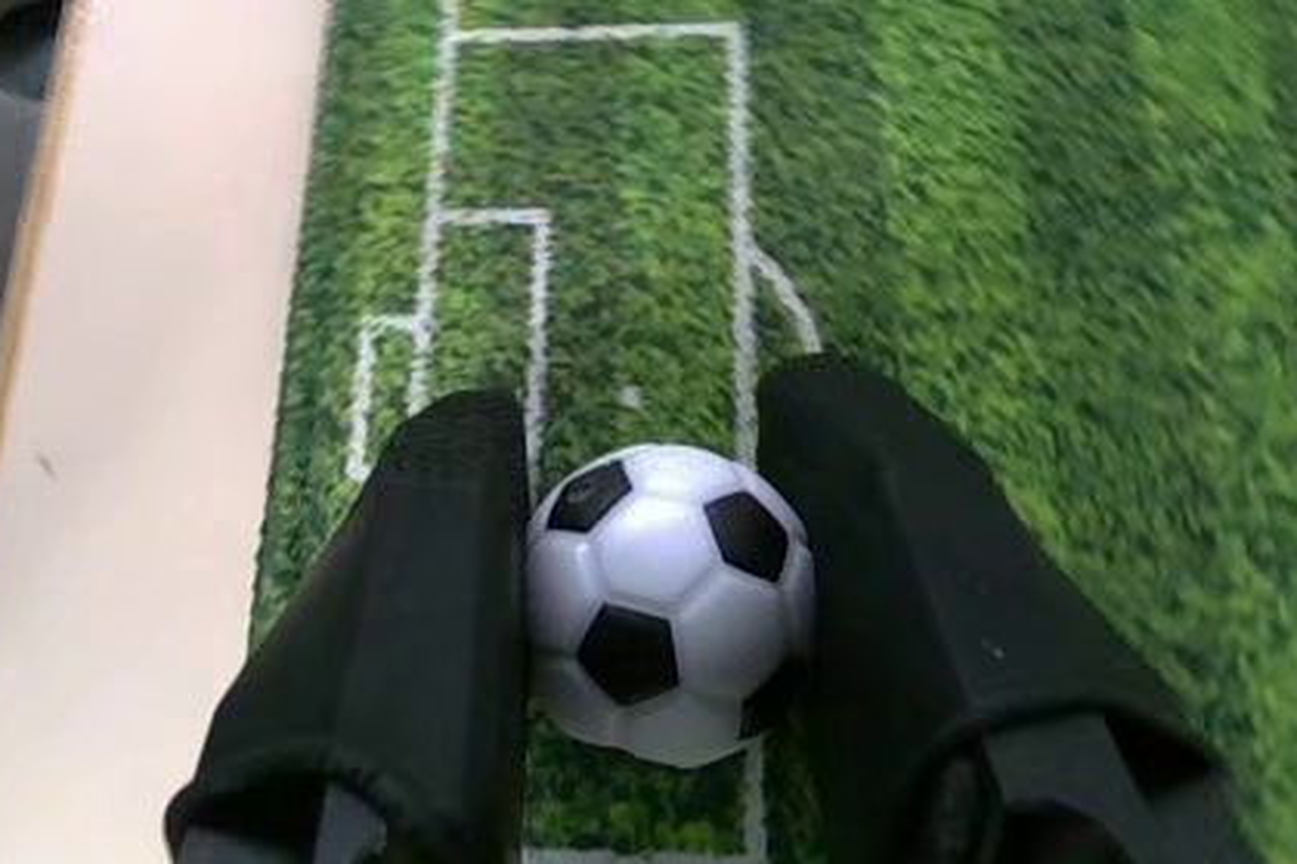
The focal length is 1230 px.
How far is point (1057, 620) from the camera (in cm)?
6.4
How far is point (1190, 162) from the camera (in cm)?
11.1
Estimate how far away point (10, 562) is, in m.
0.110
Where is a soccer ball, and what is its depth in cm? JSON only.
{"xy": [670, 599], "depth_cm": 7.8}
